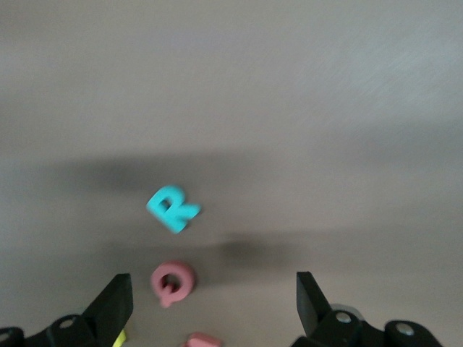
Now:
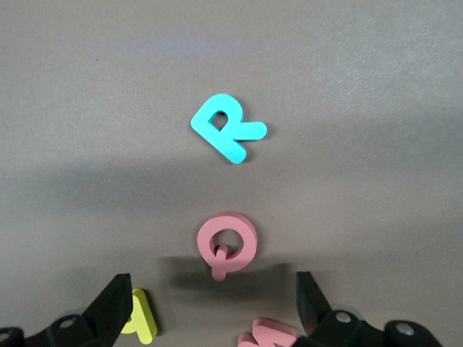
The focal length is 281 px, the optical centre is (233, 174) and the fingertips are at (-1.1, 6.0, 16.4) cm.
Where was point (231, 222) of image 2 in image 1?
[175, 268]
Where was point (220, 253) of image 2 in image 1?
[167, 288]
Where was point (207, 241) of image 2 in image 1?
[158, 281]
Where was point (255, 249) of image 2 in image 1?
[190, 287]
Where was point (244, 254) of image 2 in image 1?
[183, 290]
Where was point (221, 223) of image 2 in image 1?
[167, 269]
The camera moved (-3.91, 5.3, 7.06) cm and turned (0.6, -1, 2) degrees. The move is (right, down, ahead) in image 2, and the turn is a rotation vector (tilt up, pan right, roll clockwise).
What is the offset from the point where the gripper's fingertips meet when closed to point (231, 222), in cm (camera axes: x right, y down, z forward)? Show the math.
Match in image 1: (175, 268)
Lens distortion: small
Corrected for the turn = (175, 268) rotated by (-0.6, 1, -2) degrees = (183, 273)
Shift in y = 273 - 222 = 51 px
Pixels from centre = 273 - 174 = 99 px
Depth = (focal length · move down - pixels from centre · move ahead) / shift = (281 · 5.3 - 99 · 7.06) / 51 = (1489.3 - 698.94) / 51 = 790.36 / 51 = 15.5 cm
Right of the camera = (x - centre x) · depth / focal length = (231 - 233) · 15.5 / 281 = -0.1 cm
Down from the camera = (y - centre y) · depth / focal length = (222 - 174) · 15.5 / 281 = 2.6 cm
Offset = (right, down, depth) - fingertips = (-0.1, 2.6, 15.5) - (-1.1, 6.0, 16.4) = (1.0, -3.4, -0.9) cm
Is that point where the fingertips would close? no
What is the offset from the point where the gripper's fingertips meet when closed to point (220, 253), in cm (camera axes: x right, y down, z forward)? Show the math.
Match in image 1: (167, 288)
Lens distortion: small
Corrected for the turn = (167, 288) rotated by (-0.6, 1, -2) degrees = (176, 293)
Shift in x = 176 - 220 = -44 px
Pixels from centre = 176 - 233 = -57 px
Depth = (focal length · move right - pixels from centre · move ahead) / shift = (281 · (-3.91) - (-57) · 7.06) / (-44) = (-1098.71 - (-402.42)) / (-44) = -696.29 / (-44) = 15.8 cm
Right of the camera = (x - centre x) · depth / focal length = (220 - 233) · 15.8 / 281 = -0.7 cm
Down from the camera = (y - centre y) · depth / focal length = (253 - 174) · 15.8 / 281 = 4.4 cm
Offset = (right, down, depth) - fingertips = (-0.7, 4.4, 15.8) - (-1.1, 6.0, 16.4) = (0.4, -1.6, -0.6) cm
Is that point where the fingertips would close? maybe
